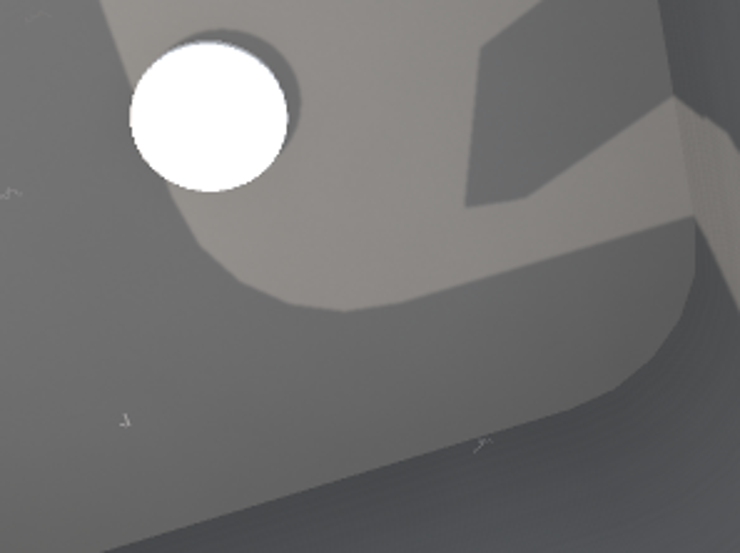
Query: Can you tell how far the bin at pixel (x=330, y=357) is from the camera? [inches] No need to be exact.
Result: 7 in
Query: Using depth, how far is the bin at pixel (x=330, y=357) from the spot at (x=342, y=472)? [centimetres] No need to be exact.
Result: 2 cm
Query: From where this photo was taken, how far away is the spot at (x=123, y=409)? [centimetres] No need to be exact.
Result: 18 cm
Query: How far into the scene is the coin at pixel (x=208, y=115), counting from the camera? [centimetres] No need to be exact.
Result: 16 cm
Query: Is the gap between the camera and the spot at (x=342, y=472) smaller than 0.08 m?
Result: No
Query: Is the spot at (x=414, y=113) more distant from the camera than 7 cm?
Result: Yes
